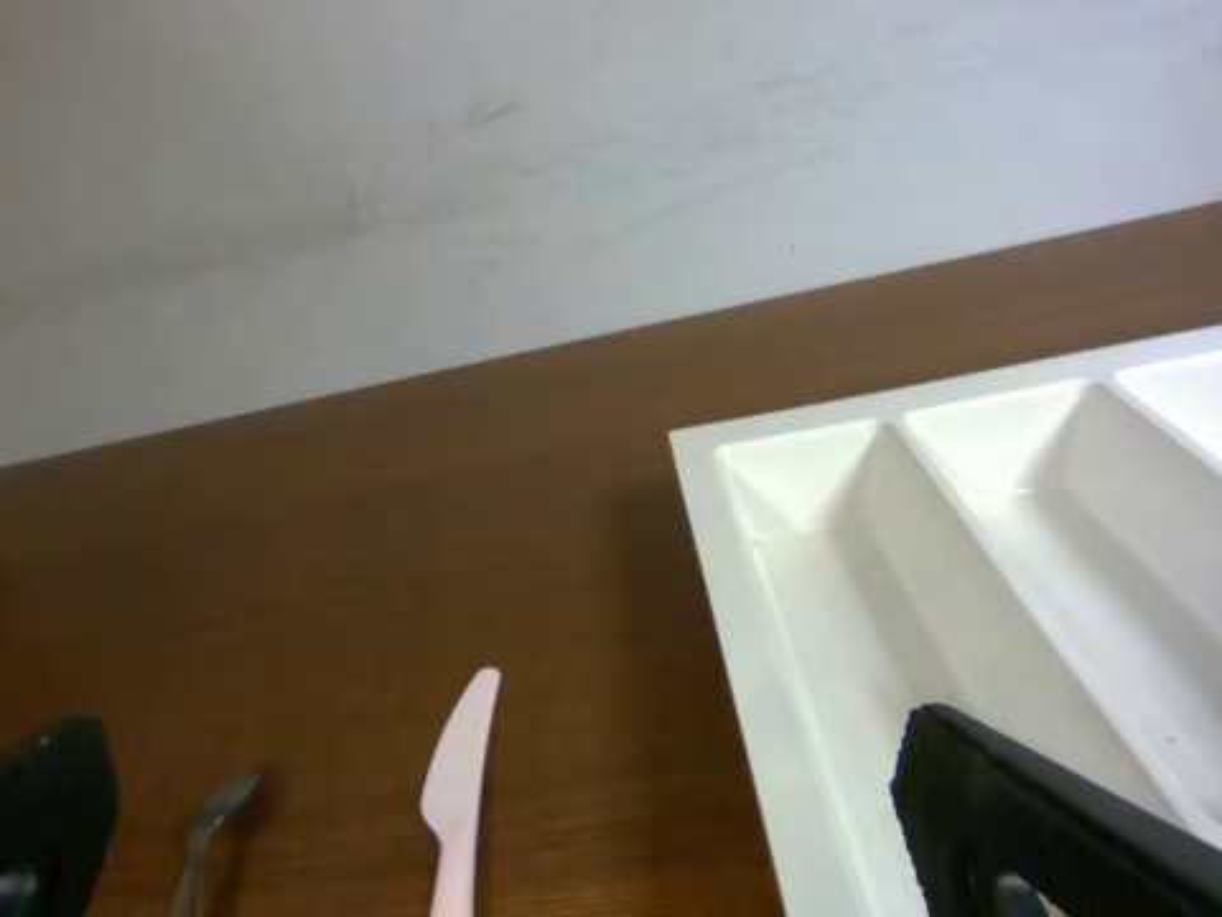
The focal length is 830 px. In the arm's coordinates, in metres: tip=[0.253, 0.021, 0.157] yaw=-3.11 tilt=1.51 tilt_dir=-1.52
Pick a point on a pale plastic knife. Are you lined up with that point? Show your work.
Pale plastic knife: at (449, 803)
Spot straight below the gripper: below the picture
Error right in the picture ≈ -0.062 m
Error up in the picture ≈ 0.125 m
Picture right, in the arm's axes = (cos(yaw), sin(yaw)) = (cos(-3.11), sin(-3.11)) = (-1.000, -0.032)
Picture up, in the arm's axes = (-sin(yaw), cos(yaw)) = (0.032, -1.000)
Move = error right × picture right + error up × picture up = -0.062 × (-1.000, -0.032) + 0.125 × (0.032, -1.000) = (0.066, -0.123) m
Goal = tip + move = (0.253, 0.021) + (0.066, -0.123) = (0.319, -0.102) m
Length of the move = √(0.066² + (-0.123)²) = 0.140 m
Lined up (within 0.02 m)? 0.140 ≥ 0.02, so no
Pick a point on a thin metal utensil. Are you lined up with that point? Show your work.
Thin metal utensil: at (222, 801)
Spot straight below the gripper: below the picture
Error right in the picture ≈ -0.150 m
Error up in the picture ≈ 0.138 m
Picture right, in the arm's axes = (cos(yaw), sin(yaw)) = (cos(-3.11), sin(-3.11)) = (-1.000, -0.032)
Picture up, in the arm's axes = (-sin(yaw), cos(yaw)) = (0.032, -1.000)
Move = error right × picture right + error up × picture up = -0.150 × (-1.000, -0.032) + 0.138 × (0.032, -1.000) = (0.154, -0.133) m
Goal = tip + move = (0.253, 0.021) + (0.154, -0.133) = (0.407, -0.112) m
Length of the move = √(0.154² + (-0.133)²) = 0.203 m
Lined up (within 0.02 m)? 0.203 ≥ 0.02, so no
